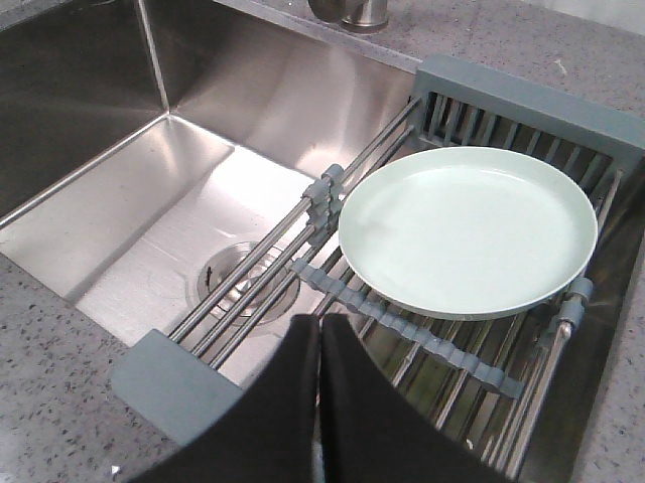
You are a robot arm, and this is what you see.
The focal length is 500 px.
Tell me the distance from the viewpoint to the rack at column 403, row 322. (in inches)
It's about 14.3 inches away.
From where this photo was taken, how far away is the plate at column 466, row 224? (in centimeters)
Depth: 40.0 centimeters.
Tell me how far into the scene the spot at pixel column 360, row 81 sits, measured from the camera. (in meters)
0.514 meters, roughly.
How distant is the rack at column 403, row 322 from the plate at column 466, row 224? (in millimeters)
approx 98 millimeters
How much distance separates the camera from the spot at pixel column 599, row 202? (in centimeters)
Its depth is about 41.7 centimeters.
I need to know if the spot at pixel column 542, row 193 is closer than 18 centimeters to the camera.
No.
